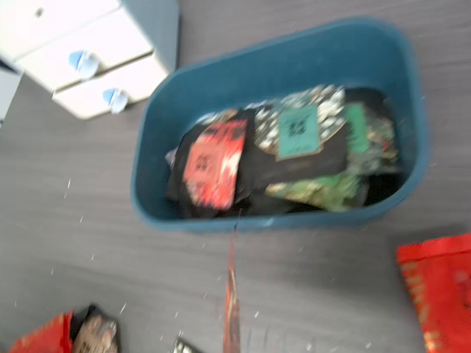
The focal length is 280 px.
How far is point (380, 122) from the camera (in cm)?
23.3
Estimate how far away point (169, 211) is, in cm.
28.7
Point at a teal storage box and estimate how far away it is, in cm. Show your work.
Location: (357, 52)
Edge pixels: (138, 138), (424, 116)
Size in pixels = sqrt((424 - 138)^2 + (138 - 116)^2) = 287 px
Actual size: about 24.5 cm
Distance = focal length * actual size / size in pixels = 280 * 24.5 / 287 = 23.9 cm
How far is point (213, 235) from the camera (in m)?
0.298
